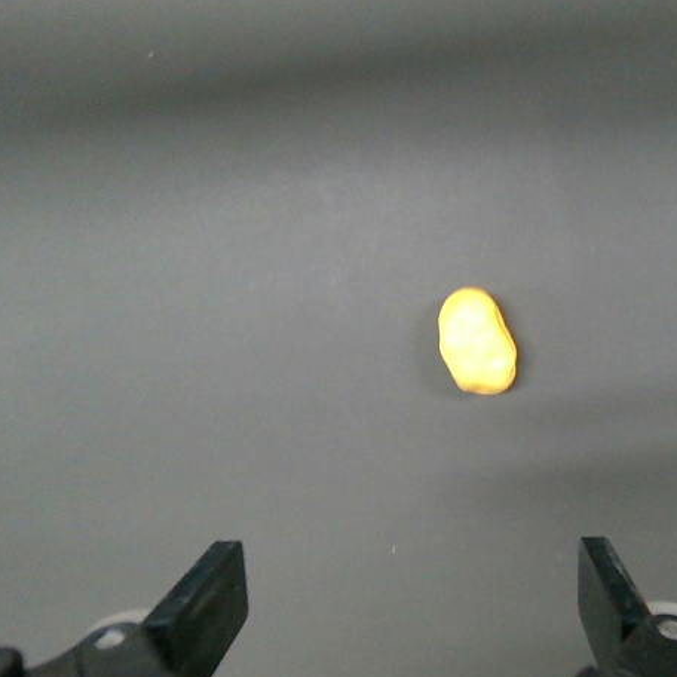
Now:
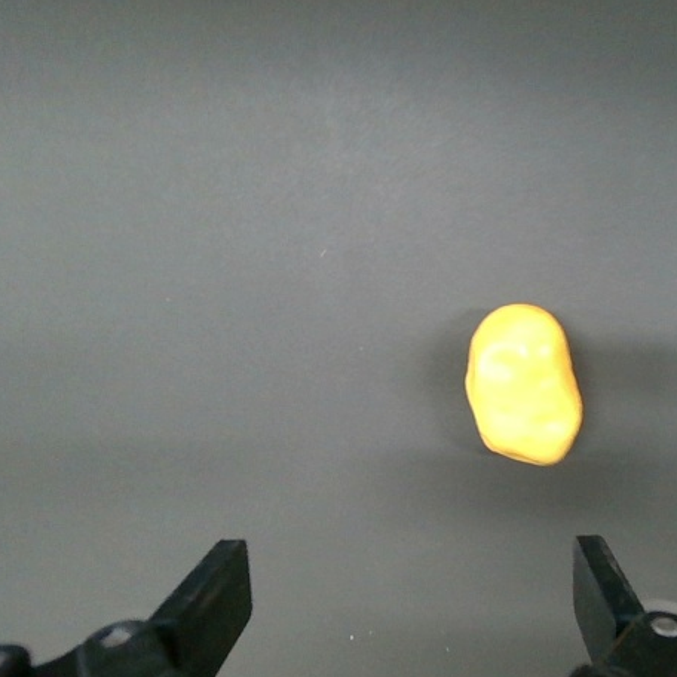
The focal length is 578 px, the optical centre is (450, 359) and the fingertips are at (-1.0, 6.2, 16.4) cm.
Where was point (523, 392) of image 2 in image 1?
[475, 342]
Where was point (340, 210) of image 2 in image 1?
[340, 251]
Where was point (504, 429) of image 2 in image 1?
[467, 369]
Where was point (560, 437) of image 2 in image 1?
[505, 367]
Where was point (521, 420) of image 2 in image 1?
[477, 360]
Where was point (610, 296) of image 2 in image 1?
[523, 275]
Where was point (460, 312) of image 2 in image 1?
[430, 304]
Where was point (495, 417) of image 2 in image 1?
[460, 363]
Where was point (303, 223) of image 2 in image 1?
[318, 263]
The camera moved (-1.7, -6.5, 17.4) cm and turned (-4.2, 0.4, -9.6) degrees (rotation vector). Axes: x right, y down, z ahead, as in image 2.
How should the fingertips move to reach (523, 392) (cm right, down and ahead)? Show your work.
In image 1: (475, 342)
Lens distortion: small
With the camera's turn undone = (475, 342) rotated by (4.2, -0.4, 9.6) degrees = (477, 304)
Shift in y = 304 - 392 = -88 px
Pixels from centre = 304 - 359 = -55 px
Depth = (focal length * move down - pixels from centre * move ahead) / shift = (578 * (-6.5) - (-55) * 17.4) / (-88) = (-3757 - (-957)) / (-88) = -2800 / (-88) = 31.8 cm
Right of the camera = (x - centre x) * depth / focal length = (523 - 450) * 31.8 / 578 = 4.0 cm
Down from the camera = (y - centre y) * depth / focal length = (392 - 359) * 31.8 / 578 = 1.8 cm
Offset = (right, down, depth) - fingertips = (4.0, 1.8, 31.8) - (-1.0, 6.2, 16.4) = (5.0, -4.4, 15.4) cm
Would the fingertips close on that exact spot? no
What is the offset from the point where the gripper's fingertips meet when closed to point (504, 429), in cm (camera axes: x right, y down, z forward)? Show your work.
In image 1: (467, 369)
Lens distortion: small
With the camera's turn undone = (467, 369) rotated by (4.2, -0.4, 9.6) degrees = (465, 329)
Shift in y = 329 - 429 = -100 px
Pixels from centre = 329 - 359 = -30 px
Depth = (focal length * move down - pixels from centre * move ahead) / shift = (578 * (-6.5) - (-30) * 17.4) / (-100) = (-3757 - (-522)) / (-100) = -3235 / (-100) = 32.4 cm
Right of the camera = (x - centre x) * depth / focal length = (504 - 450) * 32.4 / 578 = 3.0 cm
Down from the camera = (y - centre y) * depth / focal length = (429 - 359) * 32.4 / 578 = 3.9 cm
Offset = (right, down, depth) - fingertips = (3.0, 3.9, 32.4) - (-1.0, 6.2, 16.4) = (4.0, -2.3, 16.0) cm
Would the fingertips close on that exact spot? no
